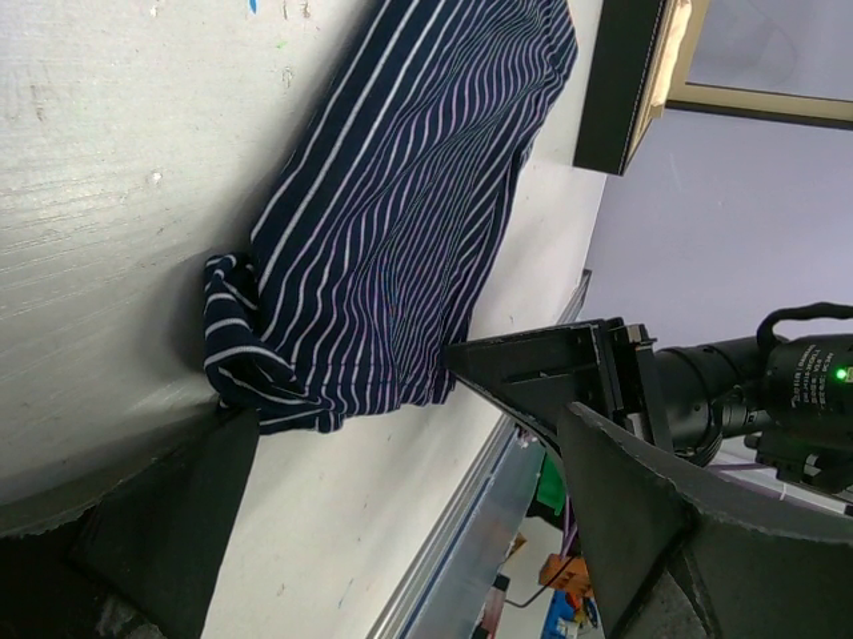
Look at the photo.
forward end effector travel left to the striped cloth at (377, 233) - 6 centimeters
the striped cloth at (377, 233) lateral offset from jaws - left 1 centimeter
